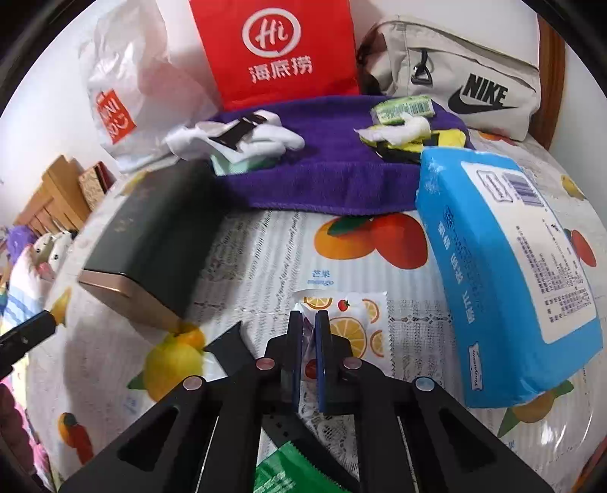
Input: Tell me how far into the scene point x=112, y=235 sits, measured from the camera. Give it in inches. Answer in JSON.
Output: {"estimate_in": 4.8}
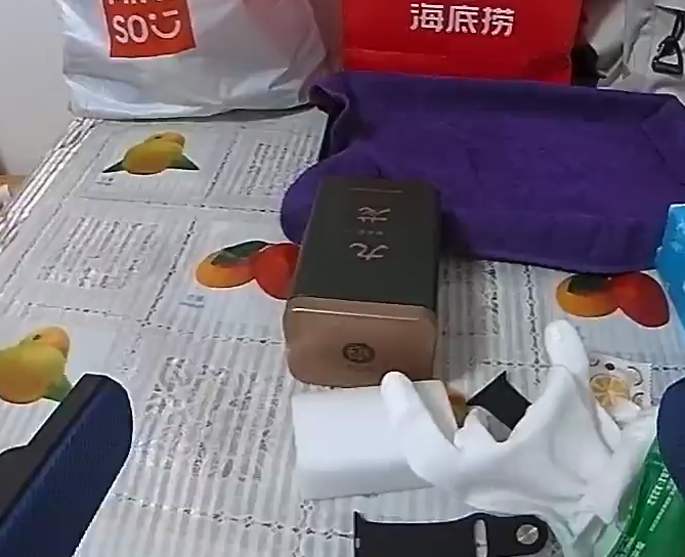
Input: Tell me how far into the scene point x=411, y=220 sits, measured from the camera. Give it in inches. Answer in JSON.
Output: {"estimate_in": 14.6}
